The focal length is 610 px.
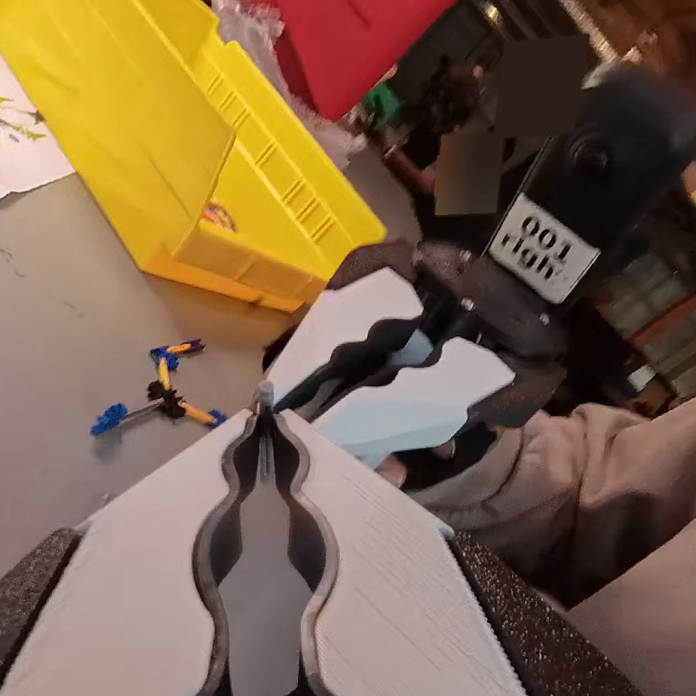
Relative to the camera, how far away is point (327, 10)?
1.008m

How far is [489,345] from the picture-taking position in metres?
0.244

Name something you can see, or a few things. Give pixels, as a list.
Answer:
- grey rod [265,445]

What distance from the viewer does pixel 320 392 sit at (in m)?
0.202

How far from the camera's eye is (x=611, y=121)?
0.769 feet

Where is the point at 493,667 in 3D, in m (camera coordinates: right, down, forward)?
(0.018, 0.039, 0.070)

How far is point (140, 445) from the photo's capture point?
10.41 inches

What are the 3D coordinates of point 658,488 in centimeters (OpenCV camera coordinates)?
(18.9, 9.1, 39.0)

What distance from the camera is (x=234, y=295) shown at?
47.0 centimetres

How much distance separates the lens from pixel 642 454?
410 millimetres

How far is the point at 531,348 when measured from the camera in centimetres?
24.4
